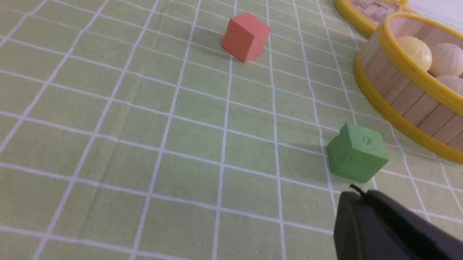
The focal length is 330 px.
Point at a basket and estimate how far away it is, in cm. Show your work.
Pixel: (415, 102)
Edges: (359, 87), (447, 87)
Apparent size = 447 - 359 = 88 px
Real size ~ 9.5 cm
Distance from the camera = focal length * real size / apparent size = 330 * 9.5 / 88 = 35.6 cm
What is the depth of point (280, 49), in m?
0.41
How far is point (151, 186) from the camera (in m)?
0.22
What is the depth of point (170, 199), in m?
0.22
